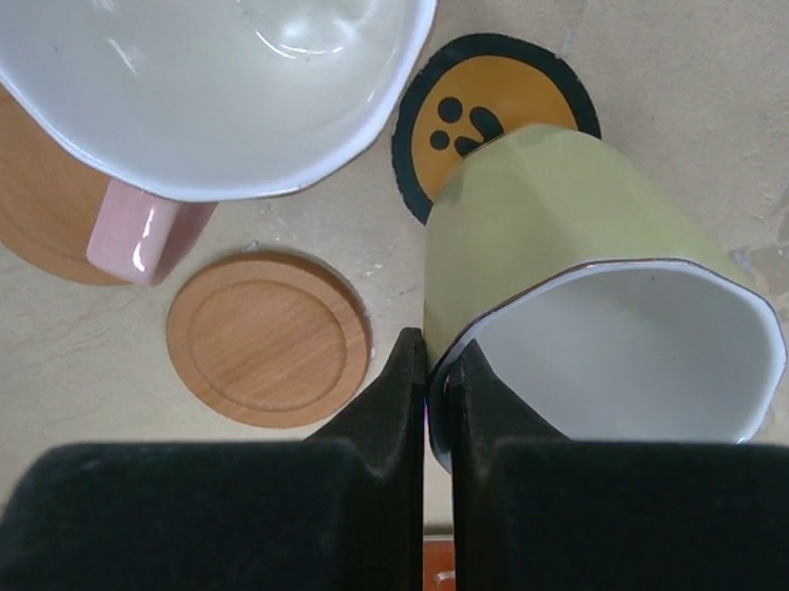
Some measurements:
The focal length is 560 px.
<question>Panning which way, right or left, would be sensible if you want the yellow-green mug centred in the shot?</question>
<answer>right</answer>
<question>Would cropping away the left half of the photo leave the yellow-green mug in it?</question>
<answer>yes</answer>
